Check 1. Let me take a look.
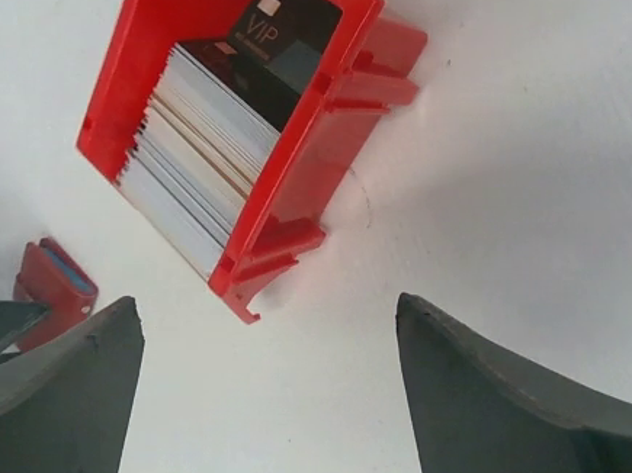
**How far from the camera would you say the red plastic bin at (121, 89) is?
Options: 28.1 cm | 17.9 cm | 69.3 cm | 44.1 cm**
28.1 cm

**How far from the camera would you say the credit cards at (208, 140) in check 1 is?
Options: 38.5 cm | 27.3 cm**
27.3 cm

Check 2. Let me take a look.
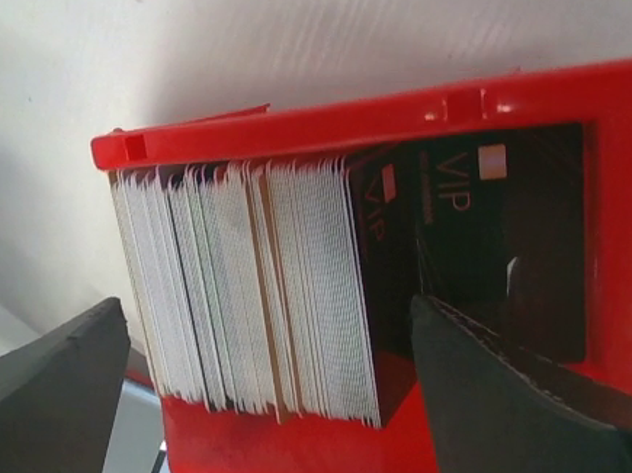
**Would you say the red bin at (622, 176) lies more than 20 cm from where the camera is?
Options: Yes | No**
No

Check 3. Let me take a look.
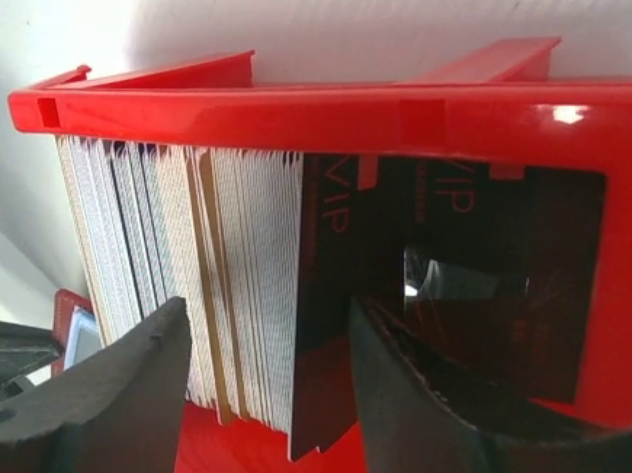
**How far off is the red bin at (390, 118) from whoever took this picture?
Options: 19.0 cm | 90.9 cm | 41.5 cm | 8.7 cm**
8.7 cm

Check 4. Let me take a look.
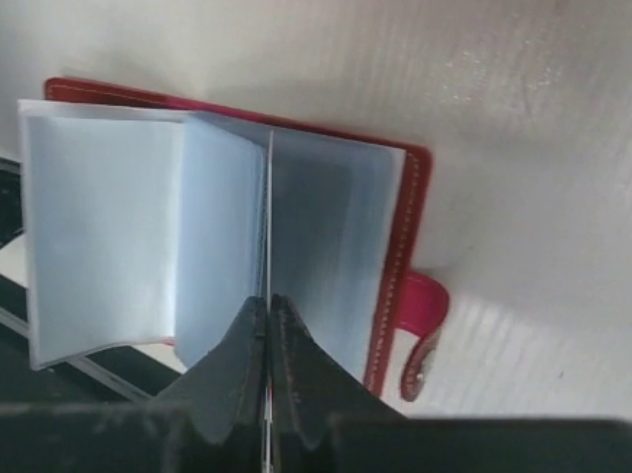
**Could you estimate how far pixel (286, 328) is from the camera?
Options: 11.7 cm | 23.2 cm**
11.7 cm

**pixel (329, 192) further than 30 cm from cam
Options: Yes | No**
No

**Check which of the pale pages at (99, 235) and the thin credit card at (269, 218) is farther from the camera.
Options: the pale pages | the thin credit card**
the pale pages

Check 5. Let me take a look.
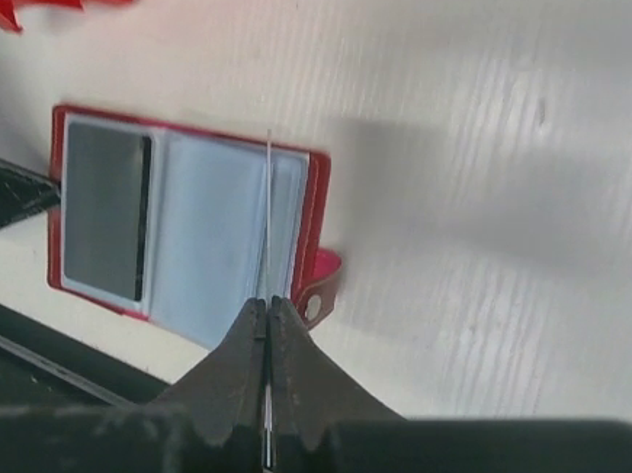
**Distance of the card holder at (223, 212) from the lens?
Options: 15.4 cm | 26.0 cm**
26.0 cm

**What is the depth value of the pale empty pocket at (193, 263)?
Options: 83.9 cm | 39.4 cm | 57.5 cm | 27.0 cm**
27.0 cm

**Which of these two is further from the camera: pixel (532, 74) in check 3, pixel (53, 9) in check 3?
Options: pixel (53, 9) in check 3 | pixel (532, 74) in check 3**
pixel (53, 9) in check 3

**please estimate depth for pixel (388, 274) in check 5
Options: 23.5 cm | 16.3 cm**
23.5 cm

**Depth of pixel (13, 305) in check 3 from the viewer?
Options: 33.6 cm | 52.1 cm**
33.6 cm

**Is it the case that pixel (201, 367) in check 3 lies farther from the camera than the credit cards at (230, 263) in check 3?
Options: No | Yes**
Yes

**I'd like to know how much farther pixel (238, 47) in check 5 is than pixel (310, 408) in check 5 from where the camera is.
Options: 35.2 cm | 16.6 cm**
16.6 cm

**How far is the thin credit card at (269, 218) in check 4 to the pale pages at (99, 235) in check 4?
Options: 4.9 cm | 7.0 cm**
7.0 cm

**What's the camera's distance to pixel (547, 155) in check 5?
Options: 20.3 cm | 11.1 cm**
20.3 cm

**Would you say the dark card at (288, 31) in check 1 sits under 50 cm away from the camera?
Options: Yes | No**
Yes

